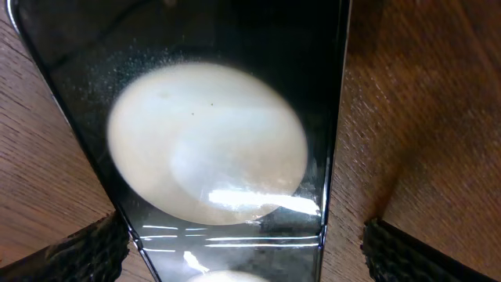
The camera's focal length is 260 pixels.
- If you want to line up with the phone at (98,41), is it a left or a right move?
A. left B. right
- A. left
